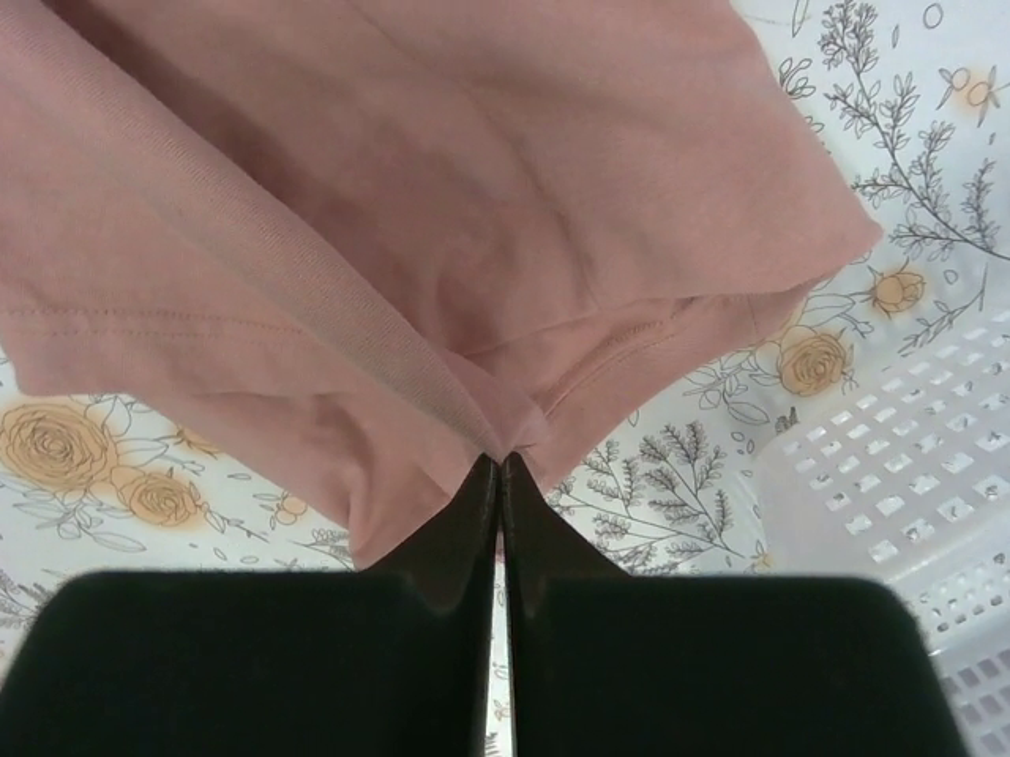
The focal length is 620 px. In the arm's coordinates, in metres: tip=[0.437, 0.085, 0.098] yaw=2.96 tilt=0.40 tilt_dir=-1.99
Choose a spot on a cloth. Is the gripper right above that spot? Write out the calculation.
Cloth: pixel (384, 240)
Where the gripper would land: (480, 339)
Gap right in the image ≈ -0.030 m
Gap up in the image ≈ 0.035 m
Image right, in the arm's axes = (cos(yaw), sin(yaw)) = (cos(2.96), sin(2.96)) = (-0.984, 0.181)
Image up, in the arm's axes = (-sin(yaw), cos(yaw)) = (-0.181, -0.984)
Move = gap right * image right + gap up * image up = -0.030 * (-0.984, 0.181) + 0.035 * (-0.181, -0.984) = (0.023, -0.040) m
Goal = tip + move = (0.437, 0.085) + (0.023, -0.040) = (0.460, 0.045) m
Length of the move = sqrt(0.023^2 + (-0.040)^2) = 0.046 m
Lined up (within 0.02 m)? 0.046 >= 0.02, so no
